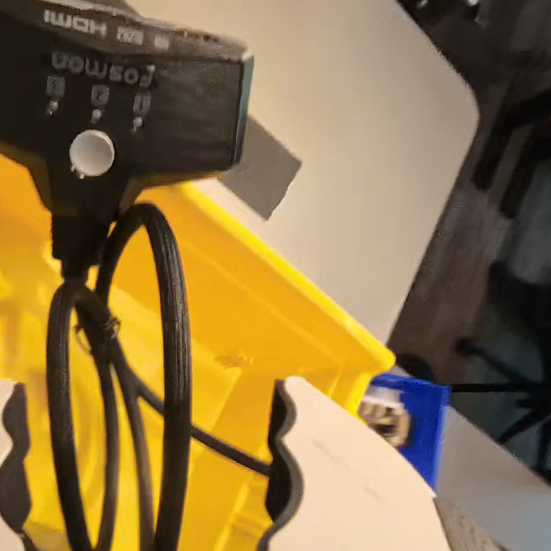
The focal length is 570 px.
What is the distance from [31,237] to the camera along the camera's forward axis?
283mm

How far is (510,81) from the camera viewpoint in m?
2.519

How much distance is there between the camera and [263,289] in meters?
0.262

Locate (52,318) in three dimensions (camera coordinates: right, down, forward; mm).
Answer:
(-70, 13, 170)

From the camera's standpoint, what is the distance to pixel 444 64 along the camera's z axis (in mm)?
496

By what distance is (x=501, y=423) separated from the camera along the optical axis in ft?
7.479

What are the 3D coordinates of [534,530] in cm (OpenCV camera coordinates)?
(49.7, 51.0, 115.6)

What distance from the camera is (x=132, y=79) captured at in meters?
0.179

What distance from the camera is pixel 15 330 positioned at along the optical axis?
0.877ft

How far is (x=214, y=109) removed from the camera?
19.2 centimetres

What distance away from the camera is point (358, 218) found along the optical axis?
0.428m
